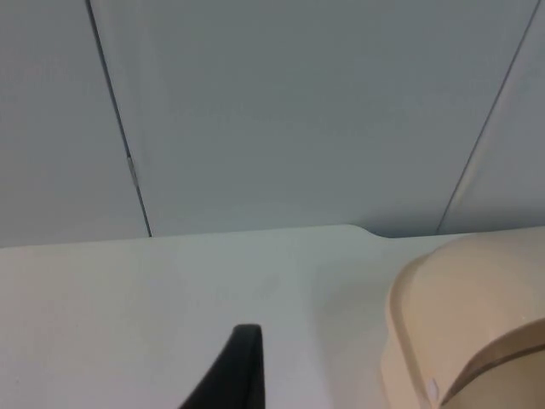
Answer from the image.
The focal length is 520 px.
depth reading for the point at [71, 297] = 62.7 cm
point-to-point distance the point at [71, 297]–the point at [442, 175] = 47.7 cm
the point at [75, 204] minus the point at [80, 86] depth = 12.8 cm
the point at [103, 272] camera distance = 65.3 cm
